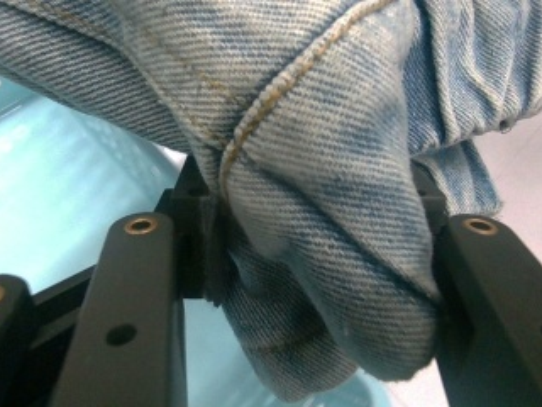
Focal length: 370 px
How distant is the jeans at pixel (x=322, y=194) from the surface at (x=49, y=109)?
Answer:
~25.1 cm
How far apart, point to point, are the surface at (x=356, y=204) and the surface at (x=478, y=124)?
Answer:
~5.7 cm
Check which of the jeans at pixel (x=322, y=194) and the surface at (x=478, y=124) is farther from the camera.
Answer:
the surface at (x=478, y=124)
